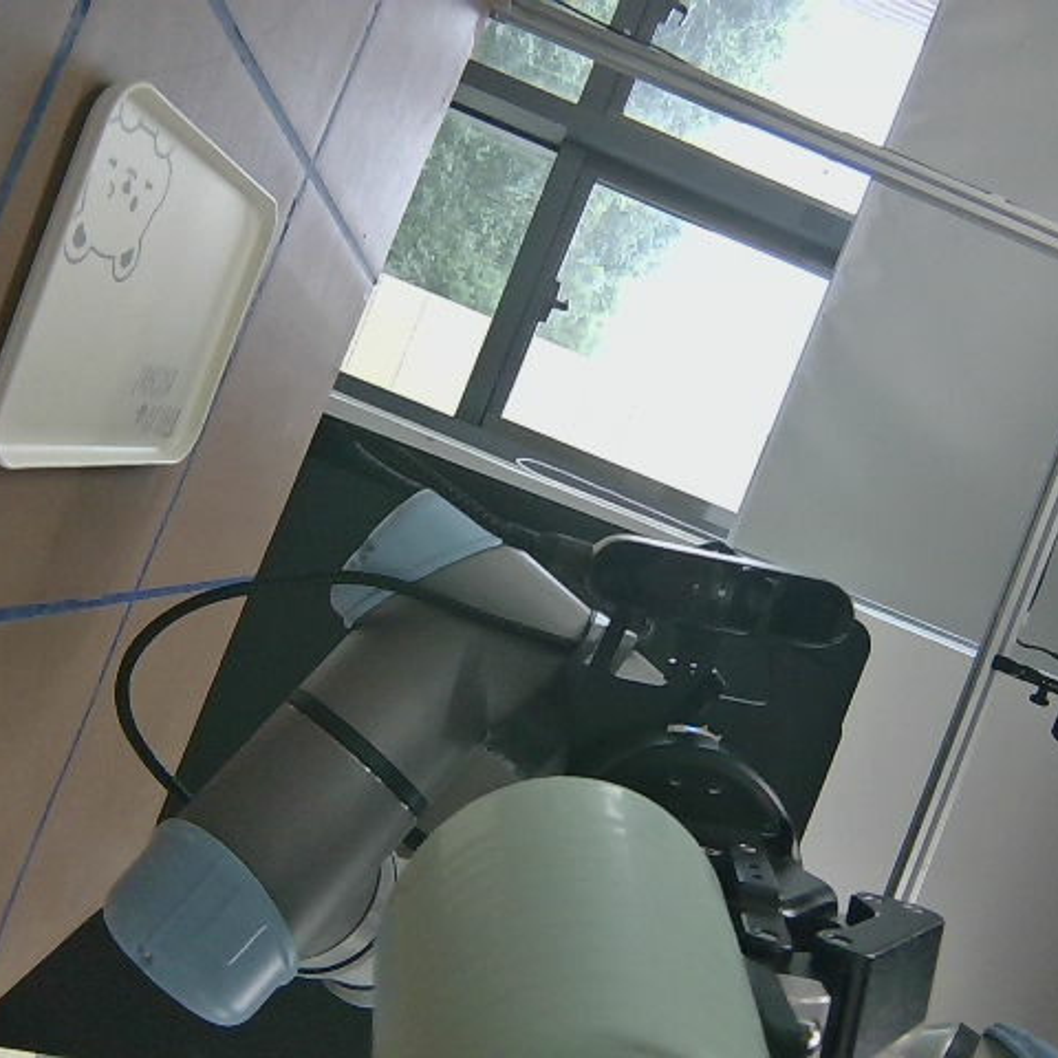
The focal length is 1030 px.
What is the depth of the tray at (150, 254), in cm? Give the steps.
Real size ~ 22.5 cm
Edges: (74, 466), (198, 131)
Size in pixels = sqrt((198 - 74)**2 + (466 - 131)**2) = 357 px
Depth = focal length * real size / size in pixels = 1030 * 22.5 / 357 = 64.9 cm
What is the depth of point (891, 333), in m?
2.464
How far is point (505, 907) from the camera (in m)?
0.215
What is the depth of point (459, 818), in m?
0.248
